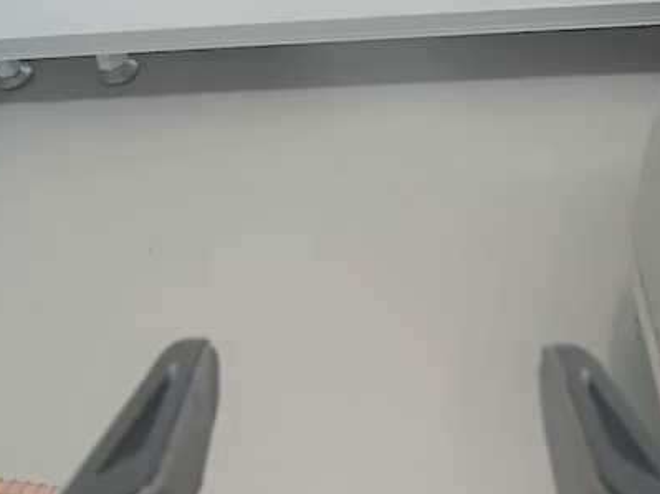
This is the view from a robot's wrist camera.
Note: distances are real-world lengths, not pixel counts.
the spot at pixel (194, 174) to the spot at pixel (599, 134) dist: 0.330m
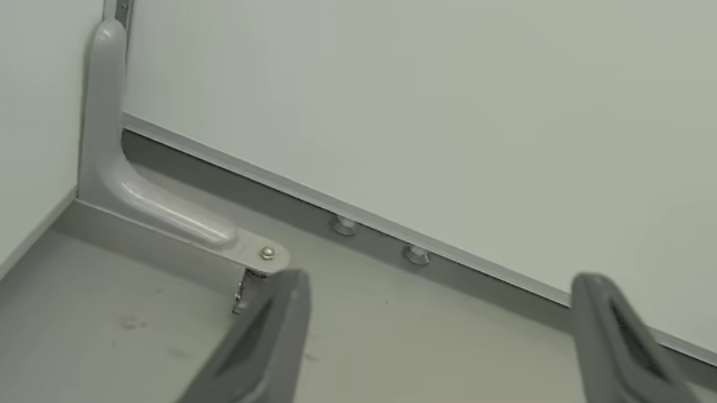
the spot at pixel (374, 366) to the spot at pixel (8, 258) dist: 0.364m
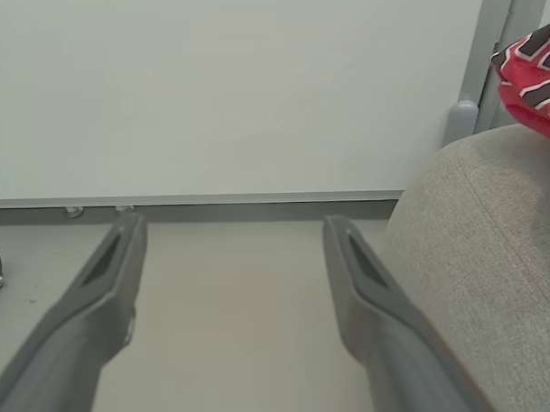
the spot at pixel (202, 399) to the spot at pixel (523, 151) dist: 0.447m
